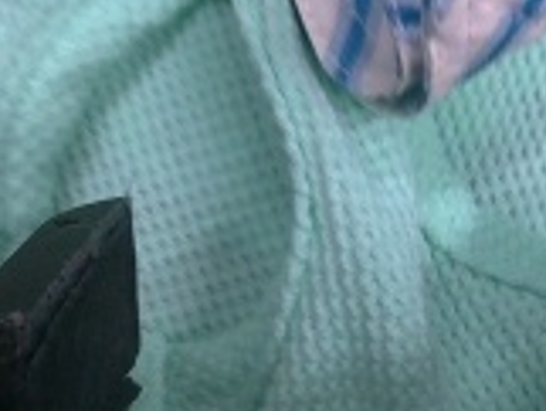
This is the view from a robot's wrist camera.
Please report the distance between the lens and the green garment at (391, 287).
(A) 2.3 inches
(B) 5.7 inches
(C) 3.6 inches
C

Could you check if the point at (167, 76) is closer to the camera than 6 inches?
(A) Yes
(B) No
A

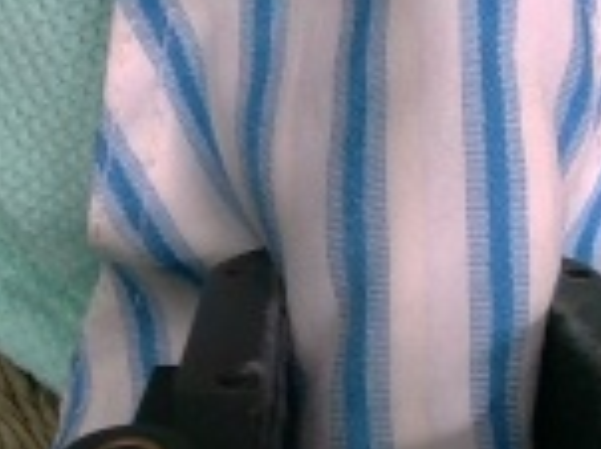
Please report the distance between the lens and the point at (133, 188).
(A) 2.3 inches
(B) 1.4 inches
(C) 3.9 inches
C

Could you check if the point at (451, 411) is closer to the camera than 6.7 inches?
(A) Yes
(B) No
A

